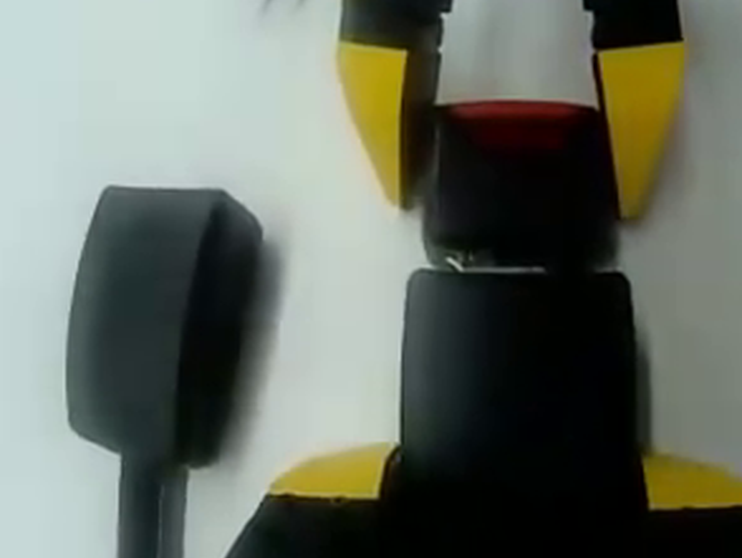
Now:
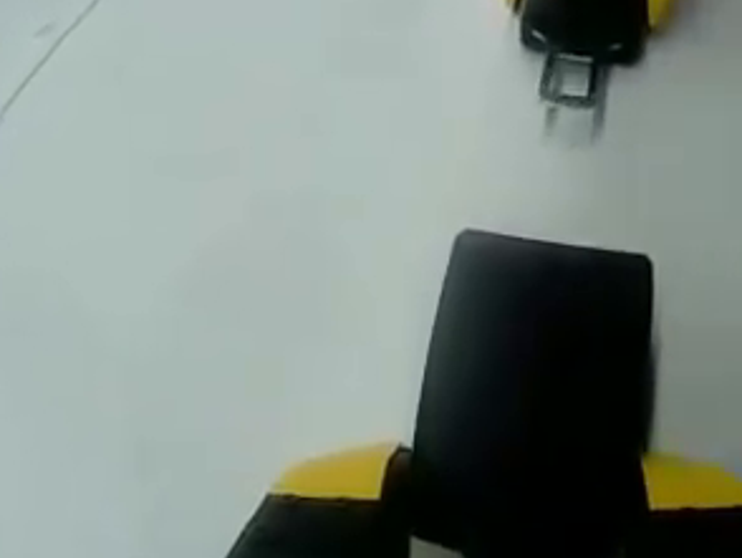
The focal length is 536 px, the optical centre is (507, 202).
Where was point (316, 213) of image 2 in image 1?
[60, 189]
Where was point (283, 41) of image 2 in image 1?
[63, 47]
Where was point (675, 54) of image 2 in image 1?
out of view
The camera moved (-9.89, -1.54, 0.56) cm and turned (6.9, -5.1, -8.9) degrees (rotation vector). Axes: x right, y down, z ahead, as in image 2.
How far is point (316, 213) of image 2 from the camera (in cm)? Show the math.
In image 1: (60, 189)
Lens distortion: too large to triangulate
Depth: about 17.0 cm
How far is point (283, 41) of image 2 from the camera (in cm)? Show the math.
In image 1: (63, 47)
Lens distortion: too large to triangulate
Depth: about 22.9 cm
